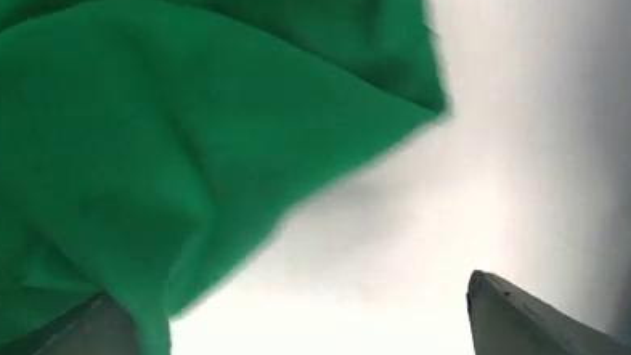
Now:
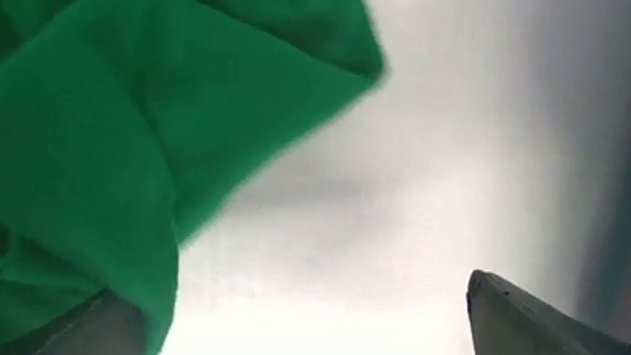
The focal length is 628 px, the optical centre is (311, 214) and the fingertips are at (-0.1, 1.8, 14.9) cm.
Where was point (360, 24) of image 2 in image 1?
[430, 69]
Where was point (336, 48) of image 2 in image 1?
[406, 89]
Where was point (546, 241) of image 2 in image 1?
[587, 276]
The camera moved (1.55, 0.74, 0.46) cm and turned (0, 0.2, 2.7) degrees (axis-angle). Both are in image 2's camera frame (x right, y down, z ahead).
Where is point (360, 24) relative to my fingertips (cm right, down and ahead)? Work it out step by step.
In image 1: (430, 69)
Lens distortion: small
With the camera's turn undone = (430, 69) rotated by (0, -0.2, -2.7) degrees = (421, 64)
Shift in x = 421 - 360 = 61 px
Pixels from centre = 421 - 311 = 110 px
Depth = (focal length × move right - pixels from centre × move ahead) / shift = (628 × 1.55 - 110 × 0.46) / 61 = (973.4 - 50.6) / 61 = 922.8 / 61 = 15.1 cm
Right of the camera = (x - centre x) × depth / focal length = (360 - 311) × 15.1 / 628 = 1.2 cm
Down from the camera = (y - centre y) × depth / focal length = (24 - 214) × 15.1 / 628 = -4.6 cm
From the fingertips = (right, down, depth) - fingertips = (1.2, -4.6, 15.1) - (-0.1, 1.8, 14.9) = (1.3, -6.4, 0.2) cm
Between the fingers? no
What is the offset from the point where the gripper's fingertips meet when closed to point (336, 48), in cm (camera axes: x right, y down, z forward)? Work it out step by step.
In image 1: (406, 89)
Lens distortion: small
With the camera's turn undone = (406, 89) rotated by (0, -0.2, -2.7) degrees = (398, 85)
Shift in x = 398 - 336 = 62 px
Pixels from centre = 398 - 311 = 87 px
Depth = (focal length × move right - pixels from centre × move ahead) / shift = (628 × 1.55 - 87 × 0.46) / 62 = (973.4 - 40.02) / 62 = 933.38 / 62 = 15.1 cm
Right of the camera = (x - centre x) × depth / focal length = (336 - 311) × 15.1 / 628 = 0.6 cm
Down from the camera = (y - centre y) × depth / focal length = (48 - 214) × 15.1 / 628 = -4.0 cm
From the fingertips = (right, down, depth) - fingertips = (0.6, -4.0, 15.1) - (-0.1, 1.8, 14.9) = (0.7, -5.8, 0.2) cm
Between the fingers? no
